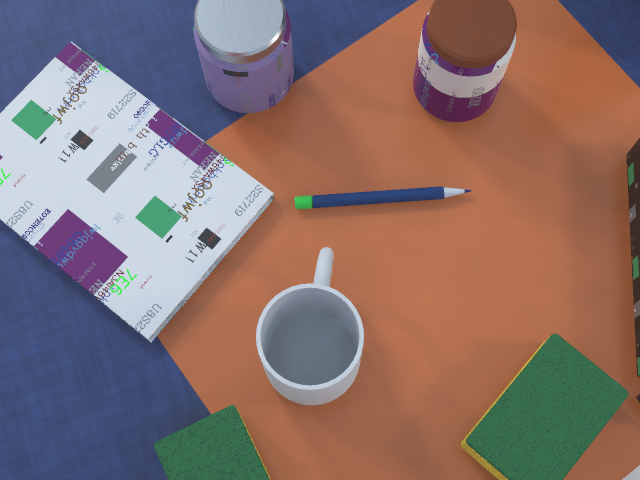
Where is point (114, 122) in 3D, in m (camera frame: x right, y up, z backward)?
(-0.166, 0.095, -0.766)

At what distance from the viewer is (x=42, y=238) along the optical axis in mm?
737

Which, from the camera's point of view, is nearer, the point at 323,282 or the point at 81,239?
the point at 323,282

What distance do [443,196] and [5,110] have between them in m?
0.361

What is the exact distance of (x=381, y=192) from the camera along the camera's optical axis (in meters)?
0.750

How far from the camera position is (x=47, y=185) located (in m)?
0.750

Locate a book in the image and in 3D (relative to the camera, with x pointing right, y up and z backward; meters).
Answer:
(119,190), at (-0.158, 0.039, -0.748)

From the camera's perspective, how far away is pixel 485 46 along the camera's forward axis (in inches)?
26.81

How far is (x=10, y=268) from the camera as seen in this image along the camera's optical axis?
0.744m

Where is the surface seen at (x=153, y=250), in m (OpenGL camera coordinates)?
(-0.129, -0.008, -0.733)

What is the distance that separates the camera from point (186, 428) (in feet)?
2.186

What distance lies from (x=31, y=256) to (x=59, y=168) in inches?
2.88

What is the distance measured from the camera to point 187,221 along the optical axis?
2.427ft

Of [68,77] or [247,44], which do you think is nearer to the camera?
[247,44]

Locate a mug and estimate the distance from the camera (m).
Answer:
(311,339), 0.720 m

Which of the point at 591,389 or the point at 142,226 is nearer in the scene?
the point at 591,389

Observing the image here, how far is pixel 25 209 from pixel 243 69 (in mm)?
206

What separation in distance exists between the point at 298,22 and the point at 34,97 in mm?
228

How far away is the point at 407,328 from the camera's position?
2.383 feet
